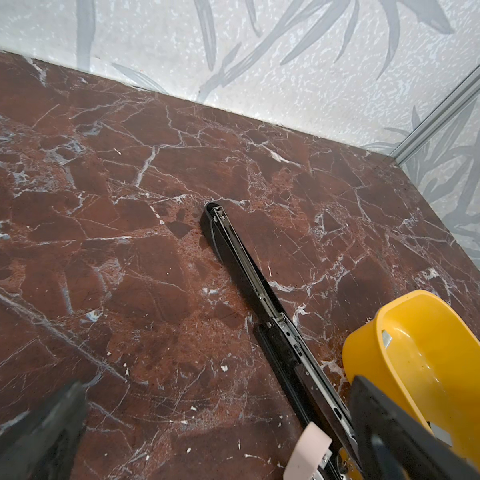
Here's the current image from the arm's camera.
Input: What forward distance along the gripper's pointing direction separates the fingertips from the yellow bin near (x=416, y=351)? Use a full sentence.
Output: Only counting the approach direction, the yellow bin near (x=416, y=351) is forward of the fingertip plane by 19 cm.
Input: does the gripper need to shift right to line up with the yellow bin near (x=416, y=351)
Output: yes
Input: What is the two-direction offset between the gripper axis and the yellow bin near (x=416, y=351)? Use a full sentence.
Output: In the end effector's frame, pointing the fingers straight at the yellow bin near (x=416, y=351) calls for a shift of 26 cm to the right and 19 cm down.
